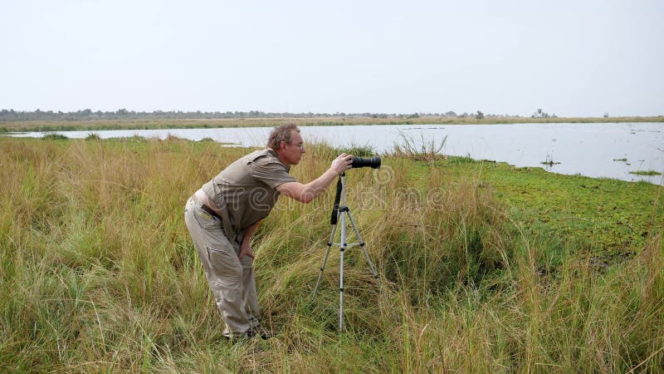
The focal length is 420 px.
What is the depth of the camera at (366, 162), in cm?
303.1
